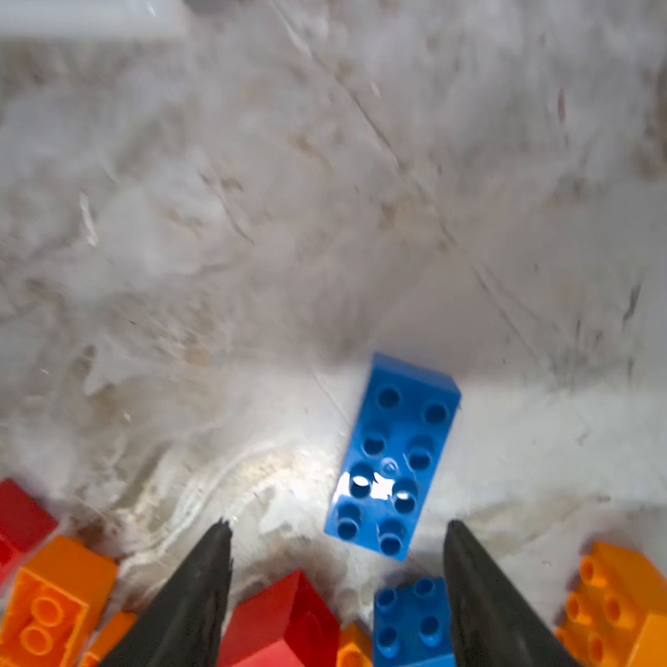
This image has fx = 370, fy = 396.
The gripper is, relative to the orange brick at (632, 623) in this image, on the left.
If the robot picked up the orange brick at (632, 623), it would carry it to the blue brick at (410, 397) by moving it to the left in the frame.
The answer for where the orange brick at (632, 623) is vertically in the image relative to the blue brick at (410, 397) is down.
